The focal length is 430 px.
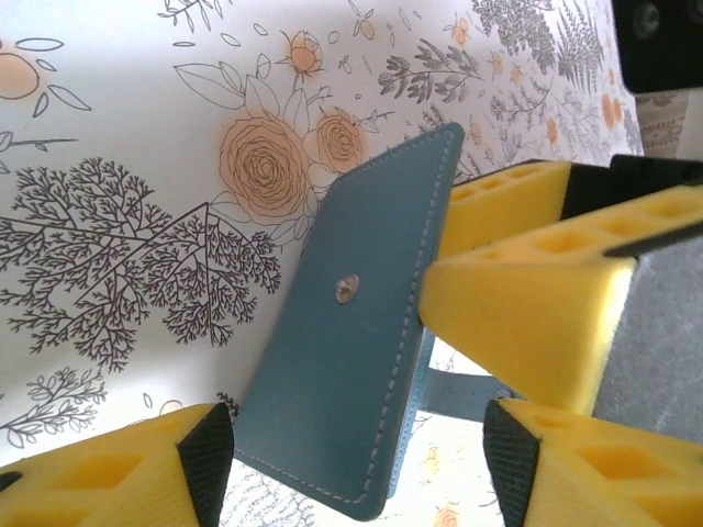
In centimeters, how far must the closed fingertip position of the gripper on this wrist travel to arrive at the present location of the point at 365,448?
1.1

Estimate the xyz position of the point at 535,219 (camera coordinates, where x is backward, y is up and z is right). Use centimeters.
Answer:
(-13.5, 1.4, 5.7)

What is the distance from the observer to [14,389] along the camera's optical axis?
10.6 cm

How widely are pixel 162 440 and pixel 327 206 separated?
110 millimetres

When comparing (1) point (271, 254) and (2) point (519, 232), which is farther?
(1) point (271, 254)

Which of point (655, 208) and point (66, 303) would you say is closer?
point (655, 208)

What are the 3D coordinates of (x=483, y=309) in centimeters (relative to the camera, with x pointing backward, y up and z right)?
(-8.7, -0.9, 2.6)

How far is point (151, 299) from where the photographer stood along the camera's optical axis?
5.11 inches

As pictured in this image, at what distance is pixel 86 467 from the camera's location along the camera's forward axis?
0.068 metres

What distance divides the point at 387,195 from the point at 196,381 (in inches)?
3.38

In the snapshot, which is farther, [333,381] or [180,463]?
[333,381]

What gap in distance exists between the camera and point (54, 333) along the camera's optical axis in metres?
0.112

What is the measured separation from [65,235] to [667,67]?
0.175 m

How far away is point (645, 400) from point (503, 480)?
0.032m

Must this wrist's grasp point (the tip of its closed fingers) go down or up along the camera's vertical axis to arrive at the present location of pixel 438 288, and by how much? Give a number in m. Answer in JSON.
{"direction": "up", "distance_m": 0.029}

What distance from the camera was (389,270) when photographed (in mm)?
121

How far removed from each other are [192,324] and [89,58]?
0.277 ft

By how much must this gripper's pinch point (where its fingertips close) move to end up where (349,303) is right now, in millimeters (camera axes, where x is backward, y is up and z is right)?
(-35, 23, -3)

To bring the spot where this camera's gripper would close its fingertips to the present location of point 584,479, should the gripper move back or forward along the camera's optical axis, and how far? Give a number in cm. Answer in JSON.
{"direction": "back", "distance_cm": 3.5}

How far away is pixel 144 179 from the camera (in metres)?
0.131

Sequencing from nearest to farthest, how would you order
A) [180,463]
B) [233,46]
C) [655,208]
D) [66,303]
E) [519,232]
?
[180,463] → [655,208] → [66,303] → [519,232] → [233,46]

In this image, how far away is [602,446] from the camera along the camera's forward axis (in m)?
0.069

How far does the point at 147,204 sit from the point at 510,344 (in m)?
0.111

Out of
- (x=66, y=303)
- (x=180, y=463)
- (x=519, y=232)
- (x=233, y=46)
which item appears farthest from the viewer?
(x=233, y=46)

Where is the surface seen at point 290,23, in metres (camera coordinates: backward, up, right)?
(-0.176, 0.100, -0.027)

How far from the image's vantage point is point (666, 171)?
0.121 metres

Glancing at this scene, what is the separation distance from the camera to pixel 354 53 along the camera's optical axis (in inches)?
7.89
